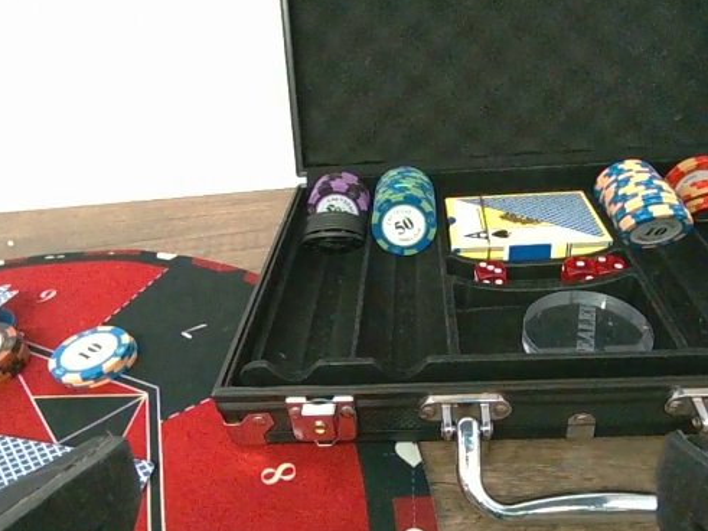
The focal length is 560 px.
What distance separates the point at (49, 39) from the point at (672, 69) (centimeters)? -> around 44.7 centimetres
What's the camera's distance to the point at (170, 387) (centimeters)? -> around 28.3 centimetres
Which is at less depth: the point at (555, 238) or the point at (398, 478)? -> the point at (398, 478)
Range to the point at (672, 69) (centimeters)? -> around 36.3 centimetres
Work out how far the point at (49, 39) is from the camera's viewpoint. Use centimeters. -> around 43.0 centimetres
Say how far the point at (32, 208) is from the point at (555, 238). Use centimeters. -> around 44.7 centimetres
